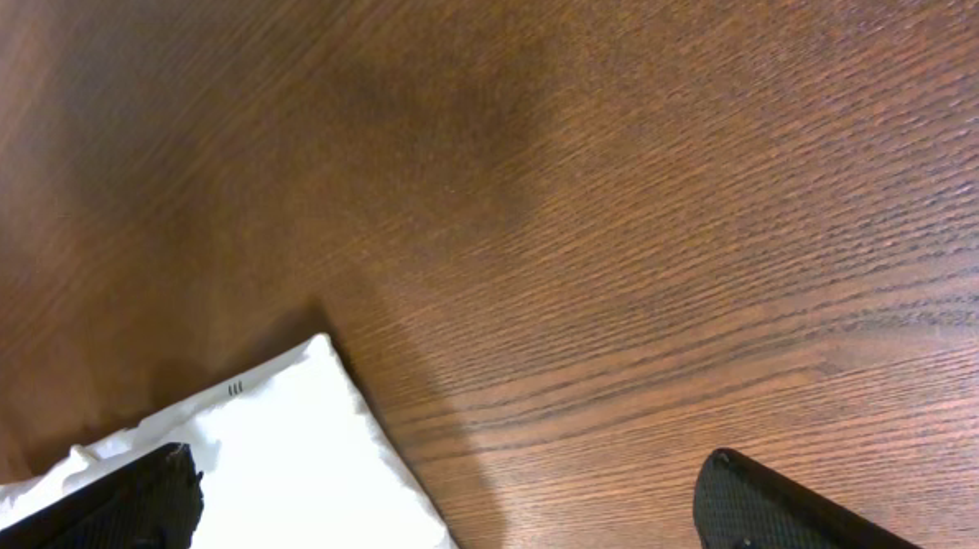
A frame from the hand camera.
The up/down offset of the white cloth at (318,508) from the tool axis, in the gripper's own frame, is 16 cm down.
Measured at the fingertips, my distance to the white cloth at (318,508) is 22 cm.
